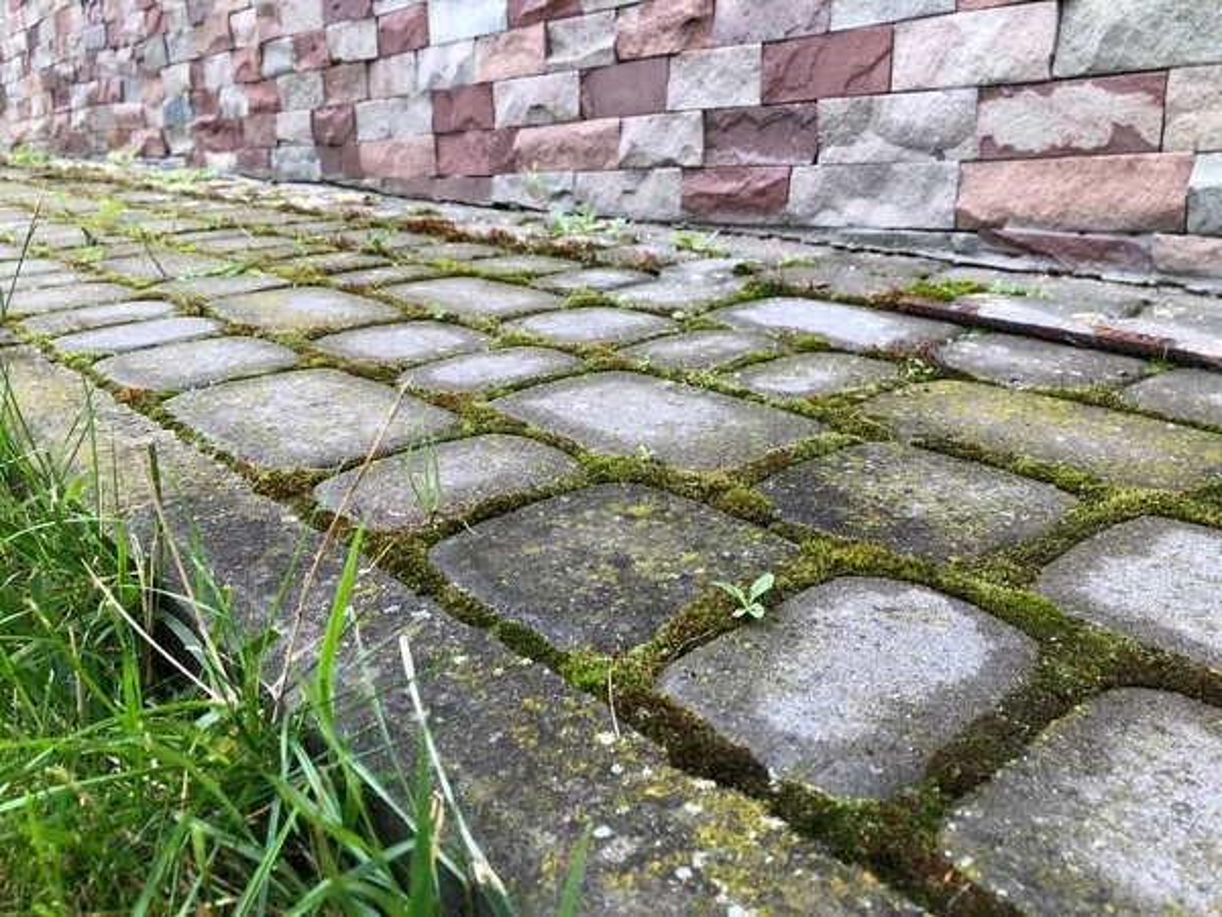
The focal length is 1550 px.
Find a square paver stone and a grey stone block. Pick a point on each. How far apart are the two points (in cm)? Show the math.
Square paver stone: at (605, 561), depth ≈ 63.7 cm
Grey stone block: at (854, 681), depth ≈ 55.8 cm
Offset across the image ≈ 9.7 cm
Depth offset = 63.7 - 55.8 = 7.9 cm
Distance = √(offset across the image² + depth offset²) = √(9.7² + 7.9²) = 12.5 cm
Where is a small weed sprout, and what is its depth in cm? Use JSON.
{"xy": [426, 479], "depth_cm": 66.0}
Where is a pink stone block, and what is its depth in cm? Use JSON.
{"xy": [1078, 194], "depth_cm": 120.0}
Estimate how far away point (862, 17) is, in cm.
132.3
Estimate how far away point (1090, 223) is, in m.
1.194
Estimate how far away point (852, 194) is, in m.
1.379
